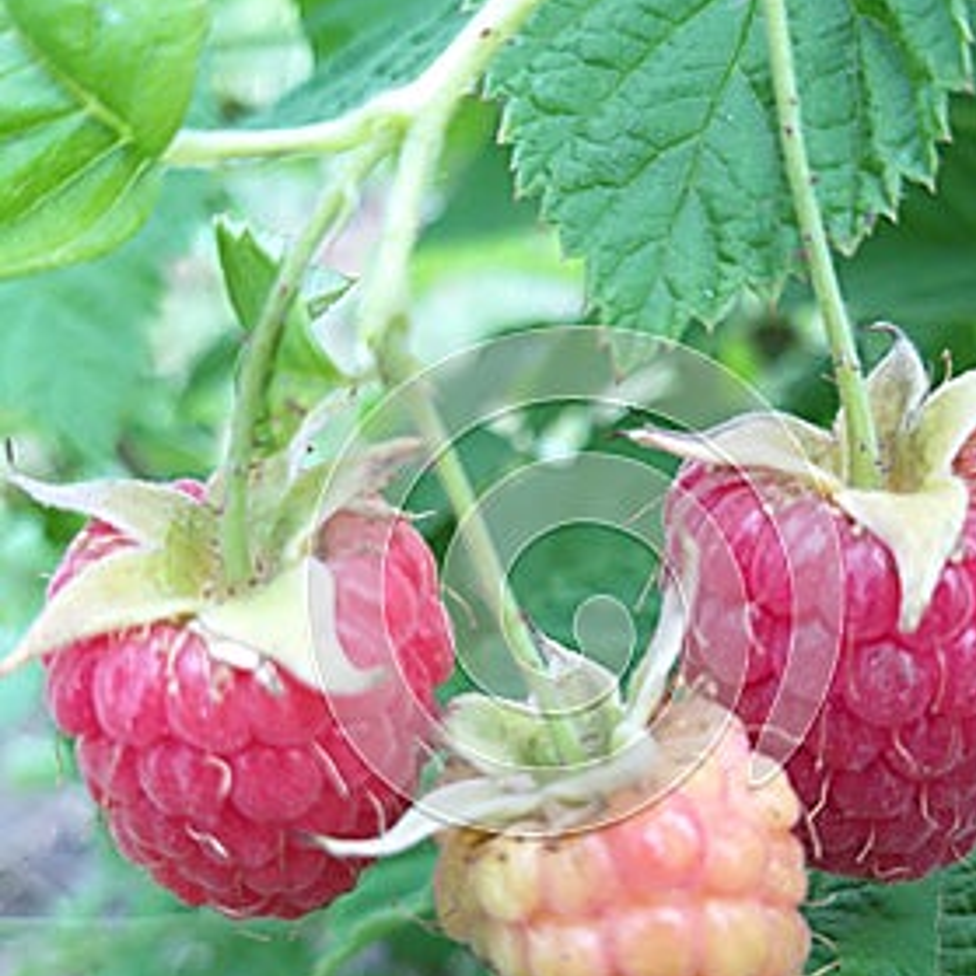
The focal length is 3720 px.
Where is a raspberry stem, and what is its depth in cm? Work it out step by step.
Pixel: (477, 533)
Edge pixels: (386, 239), (575, 764)
Apparent span = sqrt((575 - 386)^2 + (764 - 239)^2) = 558 px
True span: about 2.5 cm
Depth = focal length * true span / apparent span = 3720 * 2.5 / 558 = 16.7 cm
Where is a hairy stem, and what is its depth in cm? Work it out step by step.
Pixel: (267, 358)
Edge pixels: (225, 582), (379, 141)
Apparent span = sqrt((379 - 225)^2 + (582 - 141)^2) = 467 px
True span: about 2.1 cm
Depth = focal length * true span / apparent span = 3720 * 2.1 / 467 = 16.7 cm
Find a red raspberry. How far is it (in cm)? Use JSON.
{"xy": [858, 662], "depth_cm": 18.1}
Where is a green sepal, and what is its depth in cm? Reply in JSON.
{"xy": [900, 453], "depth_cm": 18.8}
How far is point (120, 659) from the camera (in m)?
0.176
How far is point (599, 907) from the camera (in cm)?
16.8
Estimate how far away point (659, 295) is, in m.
0.212
